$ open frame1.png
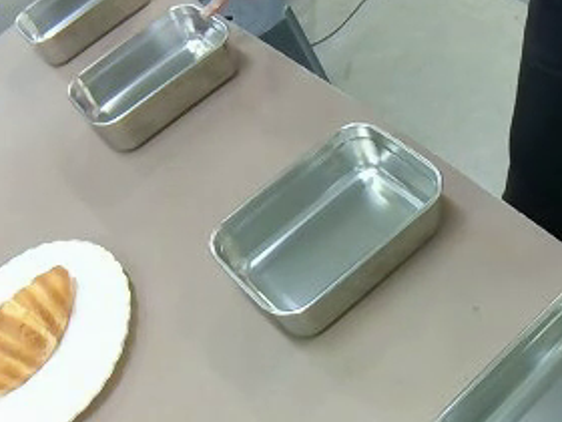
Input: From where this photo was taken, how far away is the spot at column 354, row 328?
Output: 23.2 inches
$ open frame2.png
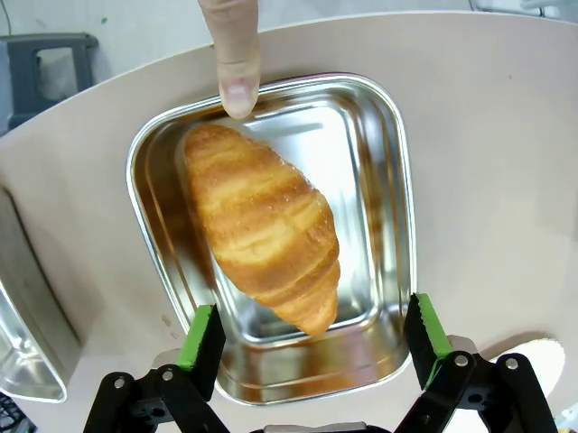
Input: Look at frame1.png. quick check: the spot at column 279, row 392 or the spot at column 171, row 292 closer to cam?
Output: The spot at column 279, row 392
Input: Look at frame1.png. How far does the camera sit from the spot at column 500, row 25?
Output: 82.5 inches
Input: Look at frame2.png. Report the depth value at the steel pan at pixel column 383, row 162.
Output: 6.5 inches
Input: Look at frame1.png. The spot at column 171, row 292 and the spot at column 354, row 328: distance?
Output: 7.3 inches
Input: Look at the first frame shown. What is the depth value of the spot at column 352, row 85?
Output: 82.1 inches
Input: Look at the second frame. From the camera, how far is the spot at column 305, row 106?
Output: 7.0 inches
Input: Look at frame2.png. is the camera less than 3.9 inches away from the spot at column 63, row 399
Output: No
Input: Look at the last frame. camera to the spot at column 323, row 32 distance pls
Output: 6.5 inches
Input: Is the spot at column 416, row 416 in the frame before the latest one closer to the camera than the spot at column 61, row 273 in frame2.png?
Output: No
